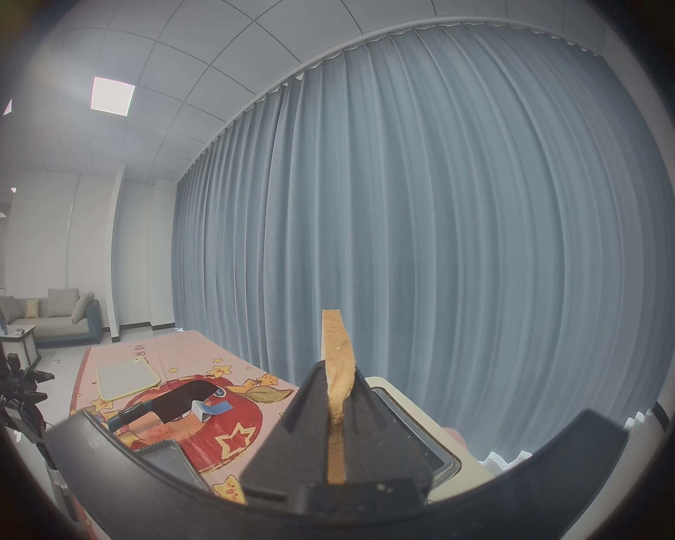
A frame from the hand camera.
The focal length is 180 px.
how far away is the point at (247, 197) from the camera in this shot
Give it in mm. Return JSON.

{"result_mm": 1319}

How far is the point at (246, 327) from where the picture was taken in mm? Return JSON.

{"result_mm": 1345}

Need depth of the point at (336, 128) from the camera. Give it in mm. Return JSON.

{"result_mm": 956}

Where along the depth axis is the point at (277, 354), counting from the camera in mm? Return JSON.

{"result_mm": 1149}

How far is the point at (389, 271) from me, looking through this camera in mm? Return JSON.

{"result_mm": 789}

